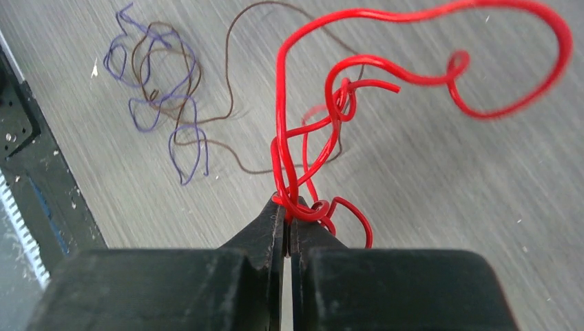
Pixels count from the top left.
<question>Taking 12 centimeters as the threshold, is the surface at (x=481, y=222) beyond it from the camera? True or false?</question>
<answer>true</answer>
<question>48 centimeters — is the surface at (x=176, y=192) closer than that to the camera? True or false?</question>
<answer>true</answer>
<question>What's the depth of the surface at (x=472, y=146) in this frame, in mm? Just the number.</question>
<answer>230</answer>
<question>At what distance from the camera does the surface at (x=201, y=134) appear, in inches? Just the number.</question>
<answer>11.9</answer>
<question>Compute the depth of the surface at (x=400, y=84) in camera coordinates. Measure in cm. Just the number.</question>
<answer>24.3</answer>
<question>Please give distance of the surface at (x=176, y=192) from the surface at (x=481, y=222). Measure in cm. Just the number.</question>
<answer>28.3</answer>
